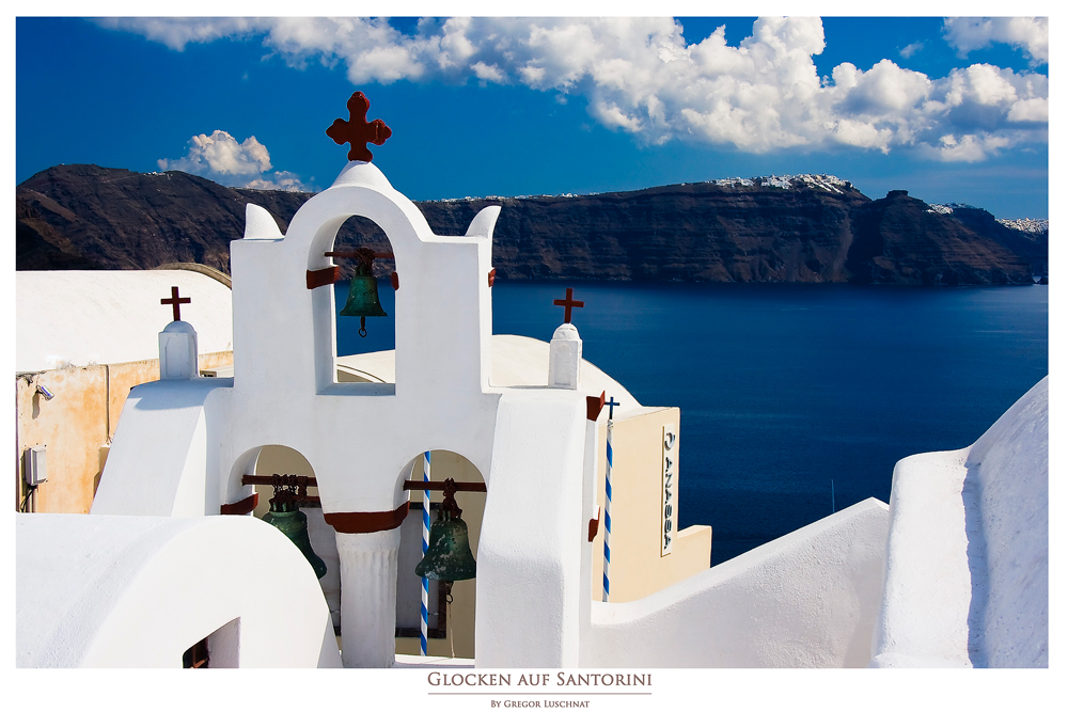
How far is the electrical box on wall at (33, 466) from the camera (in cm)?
796.5
